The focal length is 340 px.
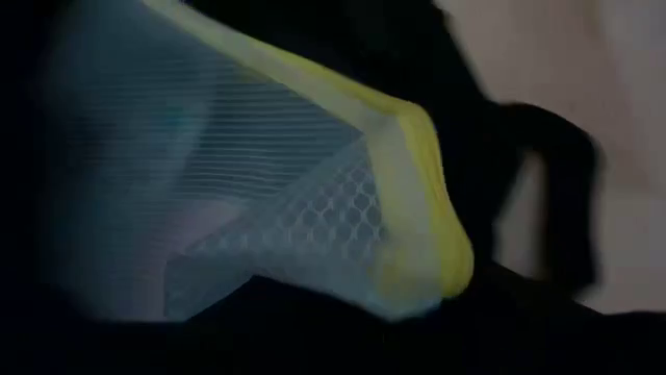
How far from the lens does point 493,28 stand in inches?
7.36

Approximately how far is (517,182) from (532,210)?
0.016 meters

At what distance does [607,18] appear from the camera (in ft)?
0.565

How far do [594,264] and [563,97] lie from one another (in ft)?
0.276

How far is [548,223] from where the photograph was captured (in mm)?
168

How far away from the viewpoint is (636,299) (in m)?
0.151

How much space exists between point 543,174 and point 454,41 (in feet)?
0.298

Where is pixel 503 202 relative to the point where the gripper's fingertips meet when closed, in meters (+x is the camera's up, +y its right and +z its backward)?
(0.013, 0.078, -0.066)

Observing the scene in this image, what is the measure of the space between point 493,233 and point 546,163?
4.6cm

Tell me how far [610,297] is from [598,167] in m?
0.062

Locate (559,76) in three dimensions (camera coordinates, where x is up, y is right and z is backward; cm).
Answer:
(6.0, 11.6, -17.4)

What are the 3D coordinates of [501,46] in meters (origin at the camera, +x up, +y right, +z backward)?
(0.080, 0.091, -0.184)

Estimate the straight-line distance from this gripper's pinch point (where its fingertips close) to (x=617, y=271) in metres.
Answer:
0.130

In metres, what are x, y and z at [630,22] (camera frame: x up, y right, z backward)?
(0.085, 0.149, -0.169)

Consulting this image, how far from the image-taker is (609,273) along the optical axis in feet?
0.511

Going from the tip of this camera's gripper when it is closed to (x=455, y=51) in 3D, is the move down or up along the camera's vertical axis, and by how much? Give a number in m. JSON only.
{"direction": "up", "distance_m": 0.100}

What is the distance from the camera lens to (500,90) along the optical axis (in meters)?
0.183

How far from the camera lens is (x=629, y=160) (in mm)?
160

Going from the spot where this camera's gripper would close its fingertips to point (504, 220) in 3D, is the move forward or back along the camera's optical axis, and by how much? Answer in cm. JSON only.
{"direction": "forward", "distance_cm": 6.5}

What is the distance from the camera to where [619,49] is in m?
0.168

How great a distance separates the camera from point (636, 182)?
0.158 meters

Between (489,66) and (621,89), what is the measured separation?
6.3cm
